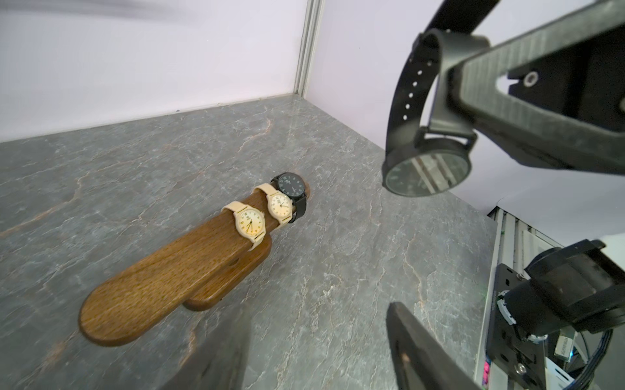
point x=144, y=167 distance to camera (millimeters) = 378
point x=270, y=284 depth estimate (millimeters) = 292
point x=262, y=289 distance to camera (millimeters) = 286
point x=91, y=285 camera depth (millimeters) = 243
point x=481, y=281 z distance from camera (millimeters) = 384
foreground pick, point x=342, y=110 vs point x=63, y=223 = point x=63, y=223
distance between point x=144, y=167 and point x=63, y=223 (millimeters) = 128
